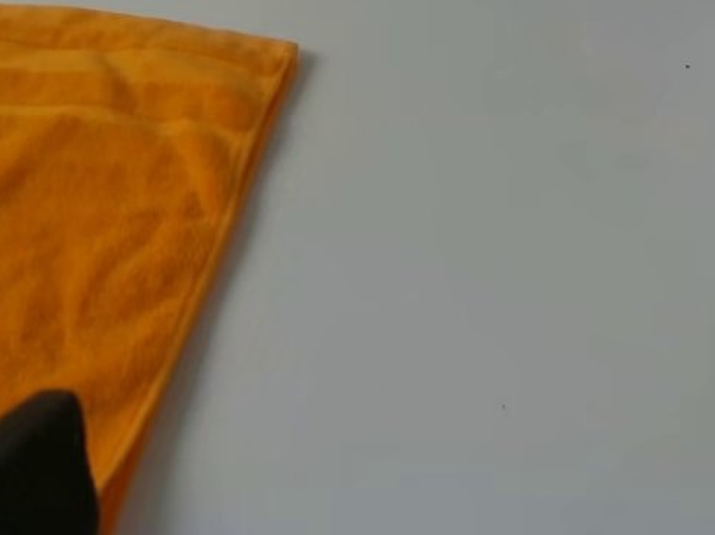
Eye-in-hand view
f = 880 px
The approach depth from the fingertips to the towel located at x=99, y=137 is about 37.7 cm.
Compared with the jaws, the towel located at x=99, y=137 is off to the left.
